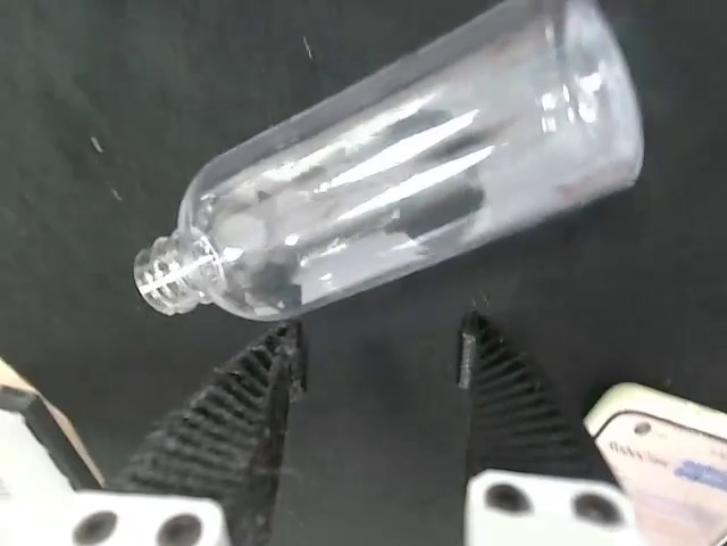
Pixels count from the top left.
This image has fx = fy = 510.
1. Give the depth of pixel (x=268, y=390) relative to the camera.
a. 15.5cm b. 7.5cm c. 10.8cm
c.
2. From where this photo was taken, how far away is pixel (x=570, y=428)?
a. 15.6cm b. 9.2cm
b.
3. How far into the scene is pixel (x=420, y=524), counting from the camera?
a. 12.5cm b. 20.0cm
b.
